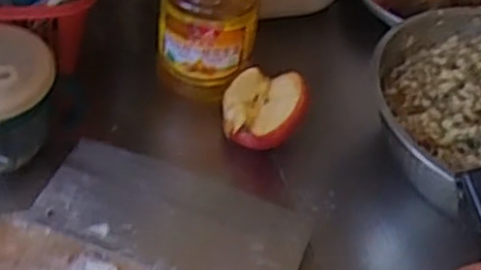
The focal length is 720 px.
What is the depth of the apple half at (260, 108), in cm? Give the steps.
Edges: (221, 103), (307, 103)
Actual span: about 7.4 cm
Apparent span = 307 - 221 = 86 px
Distance from the camera = focal length * actual span / apparent span = 720 * 7.4 / 86 = 62.0 cm
